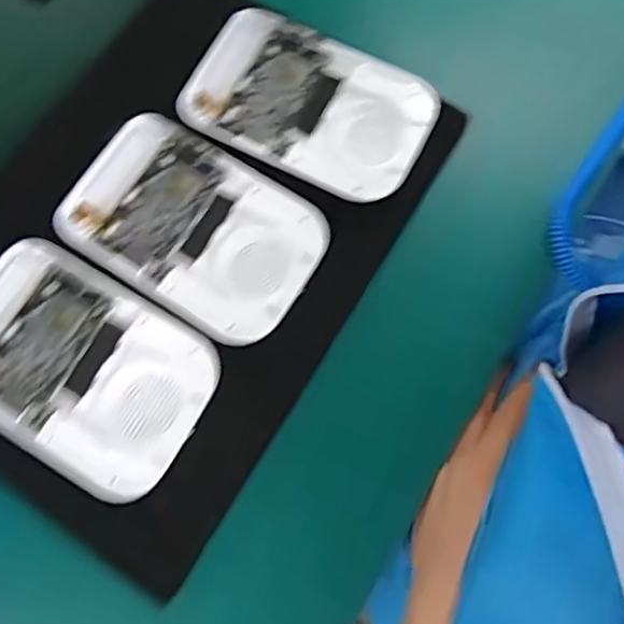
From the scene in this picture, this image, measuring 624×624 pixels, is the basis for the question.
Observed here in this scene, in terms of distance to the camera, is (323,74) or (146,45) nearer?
(323,74)

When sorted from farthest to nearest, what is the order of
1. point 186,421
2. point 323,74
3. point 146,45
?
point 146,45 → point 323,74 → point 186,421

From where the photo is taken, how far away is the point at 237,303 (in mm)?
399

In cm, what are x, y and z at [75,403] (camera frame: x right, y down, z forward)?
(-13.8, 5.1, 39.8)

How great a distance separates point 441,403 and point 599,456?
0.245 metres

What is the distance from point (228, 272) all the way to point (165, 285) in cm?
3.9

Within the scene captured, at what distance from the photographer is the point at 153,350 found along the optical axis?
0.399 m

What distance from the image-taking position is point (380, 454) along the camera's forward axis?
0.460m

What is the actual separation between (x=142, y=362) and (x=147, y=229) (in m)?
0.082

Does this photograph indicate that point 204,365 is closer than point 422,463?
Yes

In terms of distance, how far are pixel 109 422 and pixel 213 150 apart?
0.176 meters

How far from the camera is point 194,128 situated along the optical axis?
16.54 inches

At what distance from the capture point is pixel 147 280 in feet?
1.326

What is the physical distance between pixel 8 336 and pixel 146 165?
13.4cm

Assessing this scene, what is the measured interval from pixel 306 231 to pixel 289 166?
0.047 m

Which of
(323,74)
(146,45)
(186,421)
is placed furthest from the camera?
(146,45)

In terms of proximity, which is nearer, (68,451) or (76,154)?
(68,451)

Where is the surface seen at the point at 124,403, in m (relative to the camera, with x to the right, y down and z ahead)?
(-0.110, 0.051, 0.398)

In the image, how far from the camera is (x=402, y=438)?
1.519ft

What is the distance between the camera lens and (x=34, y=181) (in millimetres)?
737

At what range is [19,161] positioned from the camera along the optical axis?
2.358 ft

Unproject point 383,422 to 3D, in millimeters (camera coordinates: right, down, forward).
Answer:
(49, 72, 465)

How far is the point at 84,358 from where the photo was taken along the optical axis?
0.404 m
